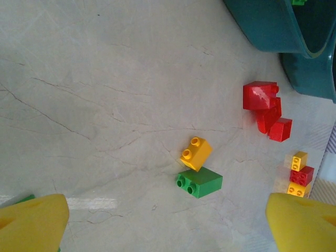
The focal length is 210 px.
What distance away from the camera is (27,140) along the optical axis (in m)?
0.131

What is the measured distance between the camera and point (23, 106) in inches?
4.96

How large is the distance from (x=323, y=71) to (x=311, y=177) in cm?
28.9

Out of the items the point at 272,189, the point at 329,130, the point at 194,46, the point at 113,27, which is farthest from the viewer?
the point at 329,130

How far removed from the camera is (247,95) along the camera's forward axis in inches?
10.49

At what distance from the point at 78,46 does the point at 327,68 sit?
29.2cm

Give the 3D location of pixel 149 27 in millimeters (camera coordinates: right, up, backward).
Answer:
(-13, 81, -167)

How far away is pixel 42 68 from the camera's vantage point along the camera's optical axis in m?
0.128

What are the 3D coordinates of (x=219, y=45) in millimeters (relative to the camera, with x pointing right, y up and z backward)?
(59, 89, -222)

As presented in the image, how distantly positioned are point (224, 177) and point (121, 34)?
22.4cm

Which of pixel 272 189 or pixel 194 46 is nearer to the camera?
pixel 194 46

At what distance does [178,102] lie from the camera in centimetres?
20.4

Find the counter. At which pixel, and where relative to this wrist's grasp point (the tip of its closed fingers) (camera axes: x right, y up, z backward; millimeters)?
(105, 105), offset (-47, 52, -66)

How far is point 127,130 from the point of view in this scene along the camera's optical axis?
0.175 m

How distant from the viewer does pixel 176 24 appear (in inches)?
7.19

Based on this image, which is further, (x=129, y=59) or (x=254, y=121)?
(x=254, y=121)

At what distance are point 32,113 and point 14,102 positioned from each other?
0.038 ft

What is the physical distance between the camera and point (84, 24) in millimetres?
137
